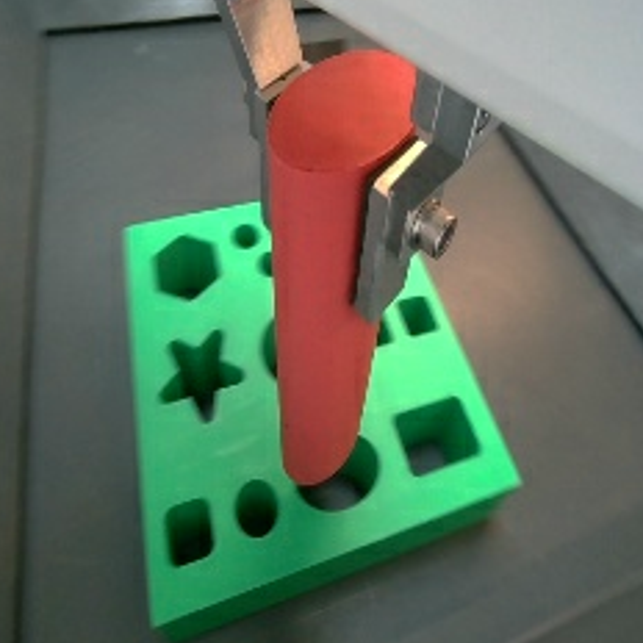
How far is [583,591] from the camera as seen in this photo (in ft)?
1.001

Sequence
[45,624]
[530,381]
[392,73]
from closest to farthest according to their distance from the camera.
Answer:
[392,73], [45,624], [530,381]

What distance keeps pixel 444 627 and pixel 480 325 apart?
204 millimetres

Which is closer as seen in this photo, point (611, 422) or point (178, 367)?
point (178, 367)

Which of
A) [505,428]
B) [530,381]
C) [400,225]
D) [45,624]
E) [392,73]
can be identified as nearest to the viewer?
[400,225]

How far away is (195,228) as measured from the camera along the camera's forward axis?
355 millimetres

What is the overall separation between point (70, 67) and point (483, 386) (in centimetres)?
55.1

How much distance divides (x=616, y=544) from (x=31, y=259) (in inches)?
20.15

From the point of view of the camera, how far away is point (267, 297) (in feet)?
1.081

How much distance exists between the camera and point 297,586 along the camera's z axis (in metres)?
0.263

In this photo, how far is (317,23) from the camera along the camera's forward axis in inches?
25.32

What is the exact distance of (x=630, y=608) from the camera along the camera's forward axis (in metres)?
0.281

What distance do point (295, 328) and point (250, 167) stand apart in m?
0.356

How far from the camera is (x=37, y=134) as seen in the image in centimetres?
46.0

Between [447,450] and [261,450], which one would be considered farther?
[447,450]

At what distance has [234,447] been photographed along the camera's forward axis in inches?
10.66

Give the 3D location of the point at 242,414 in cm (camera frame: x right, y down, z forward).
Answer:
(-5.2, 4.6, 28.2)

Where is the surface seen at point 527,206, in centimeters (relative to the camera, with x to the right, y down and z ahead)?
(23.0, -9.6, 49.5)

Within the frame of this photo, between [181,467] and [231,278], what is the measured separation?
11.8 cm

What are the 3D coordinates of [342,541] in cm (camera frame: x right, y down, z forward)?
(1.2, 9.7, 25.2)

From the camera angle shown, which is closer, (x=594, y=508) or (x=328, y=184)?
(x=328, y=184)

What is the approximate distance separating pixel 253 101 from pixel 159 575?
196 mm

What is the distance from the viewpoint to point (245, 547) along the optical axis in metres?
0.243
